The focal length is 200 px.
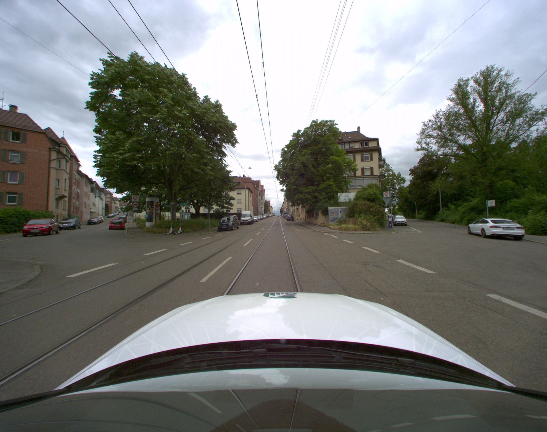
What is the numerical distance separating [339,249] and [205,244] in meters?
7.36

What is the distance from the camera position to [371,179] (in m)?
41.0

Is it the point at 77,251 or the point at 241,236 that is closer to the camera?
the point at 77,251

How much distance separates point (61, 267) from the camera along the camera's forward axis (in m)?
6.79

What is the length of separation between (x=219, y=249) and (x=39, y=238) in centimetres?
1799

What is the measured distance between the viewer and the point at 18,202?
2959cm

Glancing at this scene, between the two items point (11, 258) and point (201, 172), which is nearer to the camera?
point (11, 258)

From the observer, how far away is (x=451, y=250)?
28.9 feet

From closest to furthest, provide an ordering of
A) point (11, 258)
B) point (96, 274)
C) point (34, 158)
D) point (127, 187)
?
1. point (96, 274)
2. point (11, 258)
3. point (127, 187)
4. point (34, 158)

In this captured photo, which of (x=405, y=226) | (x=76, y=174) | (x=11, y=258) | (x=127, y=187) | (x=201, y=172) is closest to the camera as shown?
(x=11, y=258)

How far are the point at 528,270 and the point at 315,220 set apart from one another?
84.8 ft

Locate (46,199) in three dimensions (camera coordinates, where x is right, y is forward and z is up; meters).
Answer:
(-35.26, 31.21, 2.29)

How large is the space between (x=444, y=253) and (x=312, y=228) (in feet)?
54.8

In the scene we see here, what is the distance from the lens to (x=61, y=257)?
8.50m

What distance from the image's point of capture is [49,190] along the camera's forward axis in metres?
31.5

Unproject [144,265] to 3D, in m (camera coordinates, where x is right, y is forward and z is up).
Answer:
(-4.39, 6.78, -1.64)

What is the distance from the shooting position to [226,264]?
21.8 ft

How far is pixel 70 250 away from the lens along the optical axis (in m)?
10.1

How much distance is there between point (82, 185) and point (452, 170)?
7585 cm

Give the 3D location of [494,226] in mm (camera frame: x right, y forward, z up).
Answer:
(14557, 13735, -750)

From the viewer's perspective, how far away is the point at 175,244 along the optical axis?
11926 millimetres

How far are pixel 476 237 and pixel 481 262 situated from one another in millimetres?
10235
